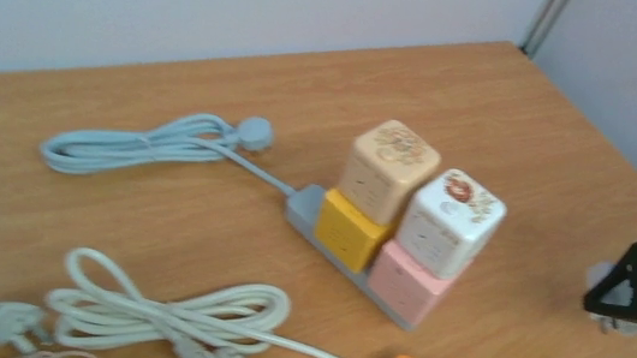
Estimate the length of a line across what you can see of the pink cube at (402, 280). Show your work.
Physical size ~ 6.2 cm
Endpoints: (374, 265), (439, 300)
Size in pixels = sqrt((439 - 374)**2 + (300 - 265)**2) = 74 px
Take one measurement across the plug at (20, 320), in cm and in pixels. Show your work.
Physical size ~ 3.4 cm
Endpoints: (20, 303), (20, 351)
Size in pixels = 351 - 303 = 48 px
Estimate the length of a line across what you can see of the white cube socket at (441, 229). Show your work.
Physical size ~ 7.6 cm
Endpoints: (417, 260), (478, 184)
Size in pixels = sqrt((478 - 417)**2 + (260 - 184)**2) = 97 px
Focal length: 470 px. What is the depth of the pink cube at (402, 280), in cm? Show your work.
Depth = focal length * physical size / size in pixels = 470 * 6.2 / 74 = 39.4 cm
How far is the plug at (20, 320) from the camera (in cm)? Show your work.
Depth = focal length * physical size / size in pixels = 470 * 3.4 / 48 = 33.3 cm
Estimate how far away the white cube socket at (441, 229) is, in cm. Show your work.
Depth = focal length * physical size / size in pixels = 470 * 7.6 / 97 = 36.8 cm
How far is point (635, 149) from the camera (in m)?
0.760
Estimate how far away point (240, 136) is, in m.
0.492
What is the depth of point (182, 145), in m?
0.476
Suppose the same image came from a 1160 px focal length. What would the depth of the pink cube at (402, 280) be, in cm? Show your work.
Depth = focal length * physical size / size in pixels = 1160 * 6.2 / 74 = 97.2 cm
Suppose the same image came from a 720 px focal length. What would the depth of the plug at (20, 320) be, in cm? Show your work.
Depth = focal length * physical size / size in pixels = 720 * 3.4 / 48 = 51.0 cm
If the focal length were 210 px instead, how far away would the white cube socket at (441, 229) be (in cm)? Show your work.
Depth = focal length * physical size / size in pixels = 210 * 7.6 / 97 = 16.5 cm
